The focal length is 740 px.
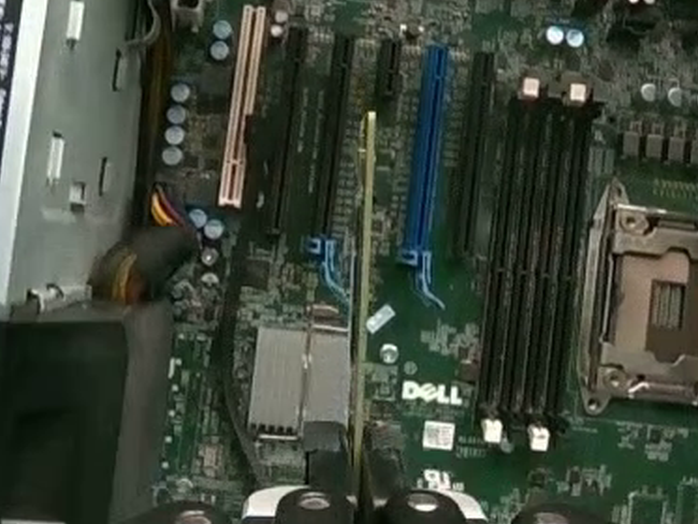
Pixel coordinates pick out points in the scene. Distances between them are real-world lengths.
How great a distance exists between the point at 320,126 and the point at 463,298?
0.323 feet

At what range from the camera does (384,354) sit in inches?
12.91

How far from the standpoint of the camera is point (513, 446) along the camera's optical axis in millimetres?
329

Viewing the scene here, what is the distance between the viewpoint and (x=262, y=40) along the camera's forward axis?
313mm

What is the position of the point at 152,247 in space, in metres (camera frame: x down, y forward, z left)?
(-0.005, 0.250, 0.068)

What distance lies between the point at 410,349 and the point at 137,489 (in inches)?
5.32

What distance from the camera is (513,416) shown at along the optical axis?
324 mm

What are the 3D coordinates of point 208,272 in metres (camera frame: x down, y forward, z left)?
(0.004, 0.320, 0.061)

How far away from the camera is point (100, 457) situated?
0.197 m

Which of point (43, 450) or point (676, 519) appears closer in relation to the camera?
point (43, 450)

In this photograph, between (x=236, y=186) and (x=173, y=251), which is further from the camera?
(x=236, y=186)

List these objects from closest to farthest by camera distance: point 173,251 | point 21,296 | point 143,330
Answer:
point 21,296 < point 143,330 < point 173,251

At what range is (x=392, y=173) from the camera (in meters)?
0.327

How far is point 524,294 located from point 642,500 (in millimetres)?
106

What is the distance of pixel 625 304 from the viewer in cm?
33.6

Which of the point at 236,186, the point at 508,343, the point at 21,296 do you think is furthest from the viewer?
the point at 508,343

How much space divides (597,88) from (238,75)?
16.2 centimetres

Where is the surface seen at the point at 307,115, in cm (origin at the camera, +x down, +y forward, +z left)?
(-6.5, 32.2, 1.8)

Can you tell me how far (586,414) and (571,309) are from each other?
0.048 m

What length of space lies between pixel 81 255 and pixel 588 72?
0.234 meters

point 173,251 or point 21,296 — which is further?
point 173,251

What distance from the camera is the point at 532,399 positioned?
1.088 ft

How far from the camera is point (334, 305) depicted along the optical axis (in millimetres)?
325
